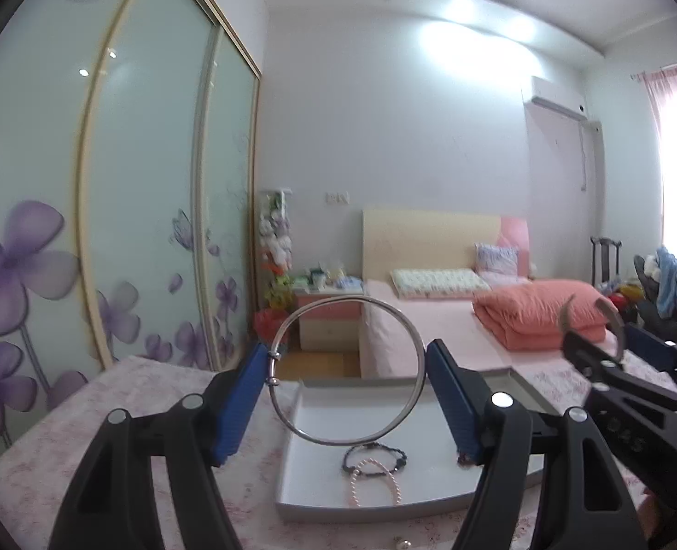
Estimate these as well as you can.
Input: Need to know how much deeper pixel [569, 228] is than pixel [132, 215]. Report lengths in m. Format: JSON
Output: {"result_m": 1.27}
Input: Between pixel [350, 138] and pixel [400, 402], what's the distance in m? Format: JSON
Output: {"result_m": 2.13}
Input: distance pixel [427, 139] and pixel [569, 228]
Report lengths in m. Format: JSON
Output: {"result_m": 1.73}
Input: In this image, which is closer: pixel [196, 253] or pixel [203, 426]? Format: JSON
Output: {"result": "pixel [203, 426]"}
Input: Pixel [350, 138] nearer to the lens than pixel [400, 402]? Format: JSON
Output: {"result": false}
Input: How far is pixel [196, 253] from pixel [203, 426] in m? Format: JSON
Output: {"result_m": 1.50}
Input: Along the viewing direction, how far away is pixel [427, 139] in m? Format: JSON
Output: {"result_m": 2.05}
